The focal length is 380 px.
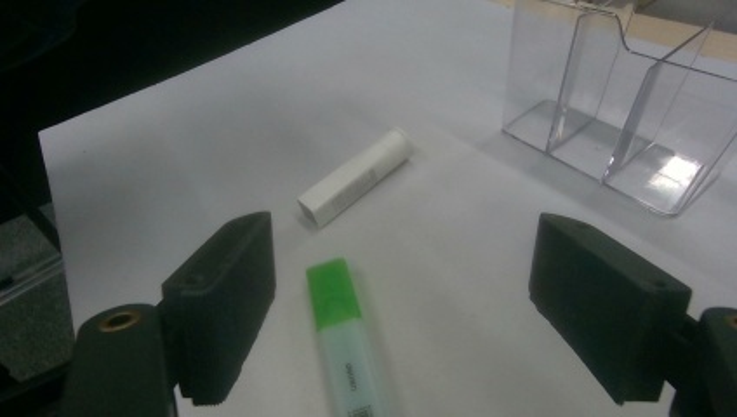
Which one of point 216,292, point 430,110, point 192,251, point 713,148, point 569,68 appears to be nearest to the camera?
point 216,292

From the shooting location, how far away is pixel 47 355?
100.3 centimetres

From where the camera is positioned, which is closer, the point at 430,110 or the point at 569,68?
the point at 569,68

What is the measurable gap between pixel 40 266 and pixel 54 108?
0.62m

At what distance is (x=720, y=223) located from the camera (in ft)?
0.69

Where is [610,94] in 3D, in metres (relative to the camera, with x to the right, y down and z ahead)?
(0.132, -0.062, 0.203)

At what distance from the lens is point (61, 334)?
103.9 cm

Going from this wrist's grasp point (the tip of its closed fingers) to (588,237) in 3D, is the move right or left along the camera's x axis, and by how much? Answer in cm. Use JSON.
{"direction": "right", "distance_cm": 4.0}

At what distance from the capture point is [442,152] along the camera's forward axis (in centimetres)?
28.6

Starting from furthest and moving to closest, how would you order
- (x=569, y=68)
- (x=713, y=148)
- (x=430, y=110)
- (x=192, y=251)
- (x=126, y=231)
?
(x=430, y=110) → (x=126, y=231) → (x=192, y=251) → (x=569, y=68) → (x=713, y=148)

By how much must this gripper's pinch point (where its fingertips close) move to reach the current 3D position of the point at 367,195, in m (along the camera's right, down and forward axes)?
(-0.009, -0.016, 0.155)

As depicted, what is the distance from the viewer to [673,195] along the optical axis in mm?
208

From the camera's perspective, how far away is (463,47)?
38.8cm

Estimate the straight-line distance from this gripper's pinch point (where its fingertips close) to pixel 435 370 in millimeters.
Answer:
103

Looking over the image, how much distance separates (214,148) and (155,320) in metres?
0.29

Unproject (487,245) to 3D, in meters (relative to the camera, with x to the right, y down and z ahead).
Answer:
(0.071, 0.022, 0.225)

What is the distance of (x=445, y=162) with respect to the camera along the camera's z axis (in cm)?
27.8

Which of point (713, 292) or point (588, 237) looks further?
point (713, 292)

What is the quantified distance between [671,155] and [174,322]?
0.24m

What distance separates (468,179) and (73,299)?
0.899 feet

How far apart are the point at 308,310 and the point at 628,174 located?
0.20 m

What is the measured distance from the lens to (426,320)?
0.20 m

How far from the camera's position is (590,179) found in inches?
9.70

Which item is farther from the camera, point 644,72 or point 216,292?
point 644,72

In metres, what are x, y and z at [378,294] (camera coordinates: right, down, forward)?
(0.006, 0.049, 0.215)

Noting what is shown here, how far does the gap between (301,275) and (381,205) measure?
2.81 inches

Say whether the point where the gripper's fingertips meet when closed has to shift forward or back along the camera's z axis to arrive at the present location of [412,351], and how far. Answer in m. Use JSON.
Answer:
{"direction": "forward", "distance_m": 0.078}
